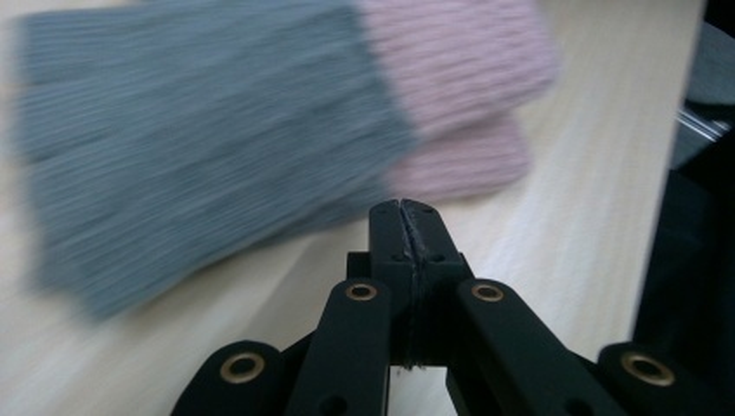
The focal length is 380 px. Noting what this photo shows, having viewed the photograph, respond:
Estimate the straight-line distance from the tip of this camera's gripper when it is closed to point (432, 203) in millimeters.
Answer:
26

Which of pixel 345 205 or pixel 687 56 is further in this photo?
pixel 687 56

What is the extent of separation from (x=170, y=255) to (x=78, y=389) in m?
0.039

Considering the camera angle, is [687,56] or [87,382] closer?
[87,382]

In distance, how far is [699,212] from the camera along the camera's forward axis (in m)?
0.250

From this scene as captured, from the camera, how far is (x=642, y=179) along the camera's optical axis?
156mm

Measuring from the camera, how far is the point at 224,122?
0.115 meters

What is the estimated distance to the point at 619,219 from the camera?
145mm

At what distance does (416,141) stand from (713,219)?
25.0 centimetres

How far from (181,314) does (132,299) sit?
13 mm

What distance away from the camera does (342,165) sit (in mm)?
116

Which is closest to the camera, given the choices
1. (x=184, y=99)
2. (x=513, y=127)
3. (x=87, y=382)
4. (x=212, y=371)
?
(x=212, y=371)

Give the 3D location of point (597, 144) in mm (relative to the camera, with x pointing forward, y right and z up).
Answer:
(159, 98, 27)

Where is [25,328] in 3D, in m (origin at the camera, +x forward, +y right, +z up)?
(0.097, -0.089, -0.032)

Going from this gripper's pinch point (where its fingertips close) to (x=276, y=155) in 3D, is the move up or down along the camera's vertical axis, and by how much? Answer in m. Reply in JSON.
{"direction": "up", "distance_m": 0.022}

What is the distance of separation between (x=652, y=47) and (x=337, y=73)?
0.176m

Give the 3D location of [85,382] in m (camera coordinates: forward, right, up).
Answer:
(0.095, -0.072, -0.045)

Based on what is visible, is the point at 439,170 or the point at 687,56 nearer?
the point at 439,170

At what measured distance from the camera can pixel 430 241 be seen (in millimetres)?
85

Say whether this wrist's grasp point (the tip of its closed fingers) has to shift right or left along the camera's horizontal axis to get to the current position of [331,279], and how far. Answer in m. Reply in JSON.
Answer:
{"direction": "left", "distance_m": 0.021}

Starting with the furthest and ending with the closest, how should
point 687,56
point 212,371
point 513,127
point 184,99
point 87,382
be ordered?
1. point 687,56
2. point 513,127
3. point 184,99
4. point 87,382
5. point 212,371

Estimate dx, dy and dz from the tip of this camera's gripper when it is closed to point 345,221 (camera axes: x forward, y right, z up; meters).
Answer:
(0.004, -0.017, 0.002)

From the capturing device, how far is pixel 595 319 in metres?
0.127

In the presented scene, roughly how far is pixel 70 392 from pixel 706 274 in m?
0.308

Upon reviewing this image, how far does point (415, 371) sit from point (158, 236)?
0.081 meters

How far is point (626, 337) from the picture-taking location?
127 mm

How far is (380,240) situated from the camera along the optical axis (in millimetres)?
86
